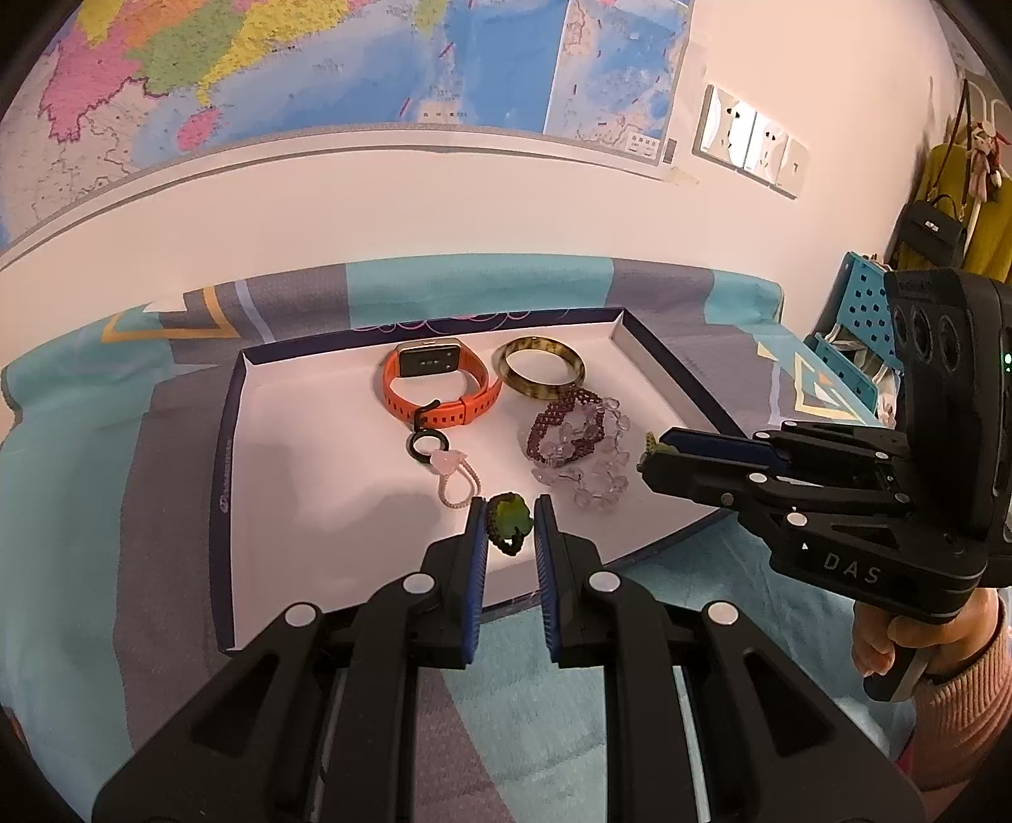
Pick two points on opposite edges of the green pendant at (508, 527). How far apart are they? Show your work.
Physical span ≈ 2.1 cm
Opposite edges: (508, 555), (510, 492)
Apparent span = √((510 − 508)² + (555 − 492)²) = 63 px
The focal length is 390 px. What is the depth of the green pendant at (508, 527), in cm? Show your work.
Distance = focal length × physical span ÷ apparent span = 390 × 2.1 ÷ 63 = 13.0 cm
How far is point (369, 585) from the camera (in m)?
0.150
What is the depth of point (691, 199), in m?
0.354
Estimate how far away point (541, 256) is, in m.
0.339
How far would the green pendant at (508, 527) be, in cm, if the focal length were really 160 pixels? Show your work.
Distance = focal length × physical span ÷ apparent span = 160 × 2.1 ÷ 63 = 5.3 cm
